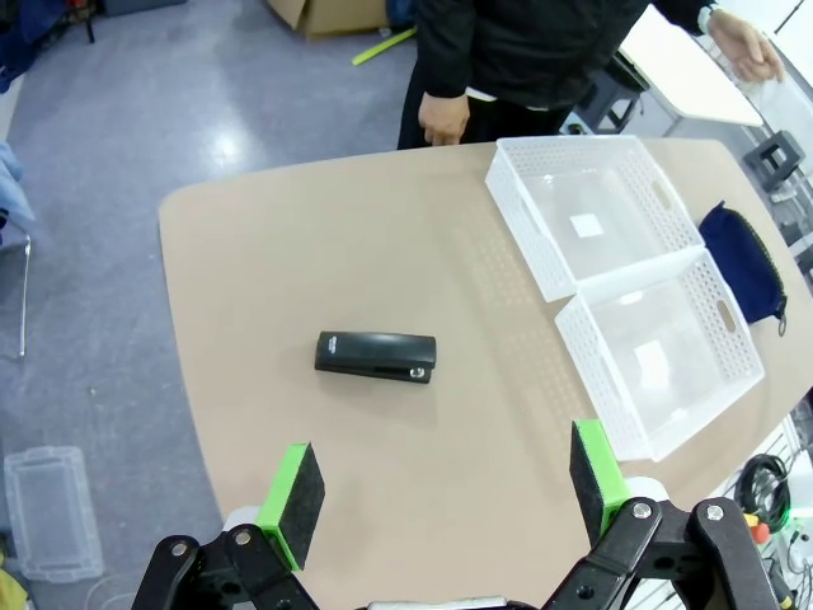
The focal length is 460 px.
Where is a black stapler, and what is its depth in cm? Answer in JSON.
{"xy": [371, 355], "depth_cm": 42.6}
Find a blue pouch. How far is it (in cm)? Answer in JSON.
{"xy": [738, 250], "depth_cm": 64.7}
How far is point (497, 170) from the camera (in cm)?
56.9
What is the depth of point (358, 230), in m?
0.535
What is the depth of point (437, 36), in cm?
60.0
